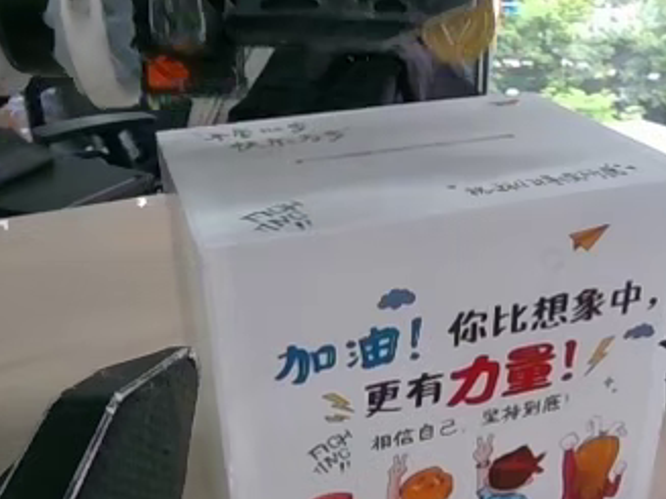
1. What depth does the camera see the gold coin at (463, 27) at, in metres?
0.271
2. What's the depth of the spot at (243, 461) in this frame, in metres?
0.248
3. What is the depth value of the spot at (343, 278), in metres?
0.235
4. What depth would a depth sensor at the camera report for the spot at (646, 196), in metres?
0.252
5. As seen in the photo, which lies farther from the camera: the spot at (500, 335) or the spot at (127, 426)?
spot at (500, 335)
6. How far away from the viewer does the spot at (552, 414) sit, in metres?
0.271
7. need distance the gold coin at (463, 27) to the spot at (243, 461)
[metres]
0.158
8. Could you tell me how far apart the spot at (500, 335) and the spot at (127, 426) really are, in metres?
0.190
